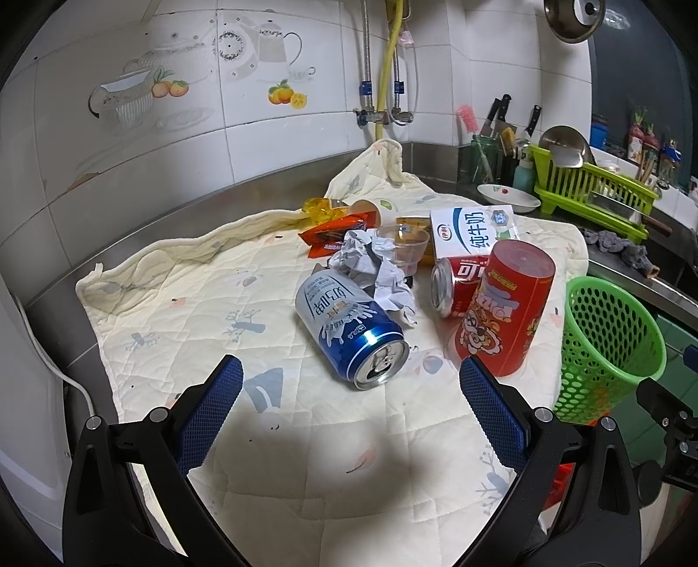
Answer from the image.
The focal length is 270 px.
**What distance separates point <261, 302> from point <191, 252>, in metres? No need to be exact.**
0.15

**Point <258, 264> — depth, in metres? No need to be exact.**
0.41

**does point <500, 126> sit closer to the lens than point <191, 252> does**
nope

**what depth is point <261, 302> at
I need it in metres. No need to be exact.**
0.33

